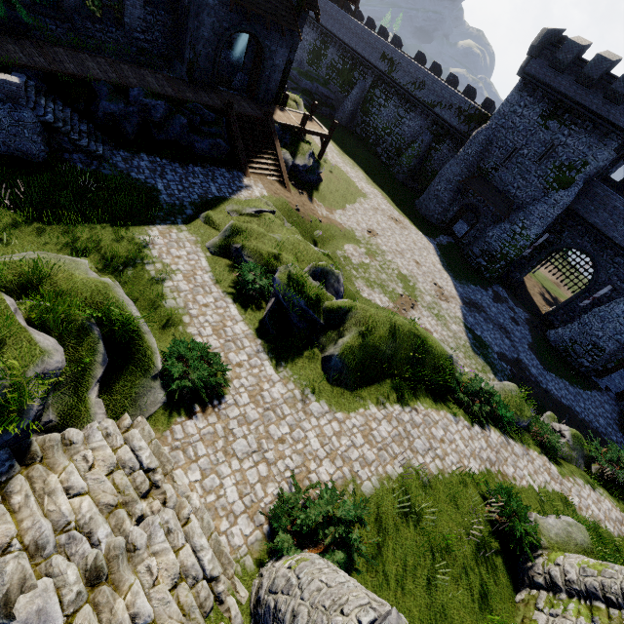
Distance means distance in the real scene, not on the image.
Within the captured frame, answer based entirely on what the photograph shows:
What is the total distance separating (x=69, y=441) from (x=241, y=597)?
15.3 feet

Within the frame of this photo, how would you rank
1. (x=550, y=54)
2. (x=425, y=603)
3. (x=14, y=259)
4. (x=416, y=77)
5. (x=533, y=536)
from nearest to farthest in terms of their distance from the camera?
(x=14, y=259) → (x=425, y=603) → (x=533, y=536) → (x=550, y=54) → (x=416, y=77)

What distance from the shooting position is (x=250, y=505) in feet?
25.1

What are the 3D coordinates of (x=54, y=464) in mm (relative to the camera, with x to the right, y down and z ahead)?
(-4711, 2787, 5699)

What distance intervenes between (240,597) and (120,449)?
3908 millimetres

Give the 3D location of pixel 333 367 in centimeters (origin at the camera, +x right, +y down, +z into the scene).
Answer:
(79, 199, 1130)

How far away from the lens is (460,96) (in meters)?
33.6

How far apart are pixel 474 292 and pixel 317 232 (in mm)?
16442

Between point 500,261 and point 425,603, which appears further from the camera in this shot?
point 500,261

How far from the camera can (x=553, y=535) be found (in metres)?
9.96

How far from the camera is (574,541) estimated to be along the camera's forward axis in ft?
32.4

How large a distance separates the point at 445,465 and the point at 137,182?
1771cm

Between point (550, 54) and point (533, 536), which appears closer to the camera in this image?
point (533, 536)

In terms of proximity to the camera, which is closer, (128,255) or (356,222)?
(128,255)

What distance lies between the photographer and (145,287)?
439 inches

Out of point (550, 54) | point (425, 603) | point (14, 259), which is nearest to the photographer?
point (14, 259)

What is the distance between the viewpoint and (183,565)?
6.00 metres

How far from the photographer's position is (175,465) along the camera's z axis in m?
7.40

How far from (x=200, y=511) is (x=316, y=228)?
731 inches

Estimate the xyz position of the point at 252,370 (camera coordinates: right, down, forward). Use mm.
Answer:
(-1994, 1929, 10375)

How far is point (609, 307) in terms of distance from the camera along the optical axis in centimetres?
2581

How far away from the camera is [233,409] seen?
9203mm

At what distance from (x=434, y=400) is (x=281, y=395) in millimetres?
6781
